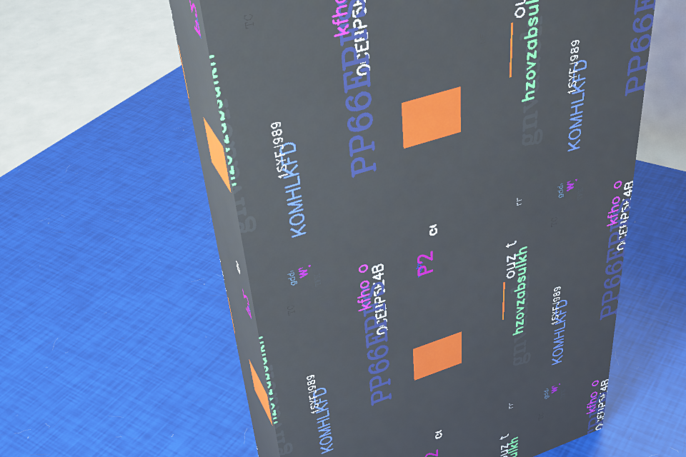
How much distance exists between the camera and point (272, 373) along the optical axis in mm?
393

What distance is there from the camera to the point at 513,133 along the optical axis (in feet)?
1.237

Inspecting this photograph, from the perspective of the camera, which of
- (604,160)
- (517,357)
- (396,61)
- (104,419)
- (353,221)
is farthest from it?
(104,419)

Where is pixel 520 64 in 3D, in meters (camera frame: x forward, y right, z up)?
(0.360, 0.069, 0.063)

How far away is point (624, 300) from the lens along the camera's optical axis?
23.68 inches

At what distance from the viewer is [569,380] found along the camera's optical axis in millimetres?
480

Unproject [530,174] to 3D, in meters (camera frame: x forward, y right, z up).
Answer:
(0.393, 0.079, 0.023)

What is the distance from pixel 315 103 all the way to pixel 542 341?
0.191 metres

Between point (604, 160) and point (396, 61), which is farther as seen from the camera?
point (604, 160)

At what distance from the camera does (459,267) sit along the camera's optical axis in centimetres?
40.5

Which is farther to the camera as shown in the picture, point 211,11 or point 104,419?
point 104,419

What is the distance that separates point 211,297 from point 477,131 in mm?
316

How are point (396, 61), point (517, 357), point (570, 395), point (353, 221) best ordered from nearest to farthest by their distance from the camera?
point (396, 61), point (353, 221), point (517, 357), point (570, 395)

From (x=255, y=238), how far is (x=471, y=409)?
0.552ft

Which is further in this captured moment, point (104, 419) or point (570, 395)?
point (104, 419)

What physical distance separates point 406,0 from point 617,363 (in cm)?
31.5

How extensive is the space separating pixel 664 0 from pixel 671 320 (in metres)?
0.259

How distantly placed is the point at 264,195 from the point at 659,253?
0.384 m

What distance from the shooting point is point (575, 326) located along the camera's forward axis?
18.07 inches

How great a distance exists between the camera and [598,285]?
0.449 m

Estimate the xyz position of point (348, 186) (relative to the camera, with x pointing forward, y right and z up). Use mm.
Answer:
(357, 2, 16)

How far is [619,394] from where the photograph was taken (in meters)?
0.536

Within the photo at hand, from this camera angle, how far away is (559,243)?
422 mm
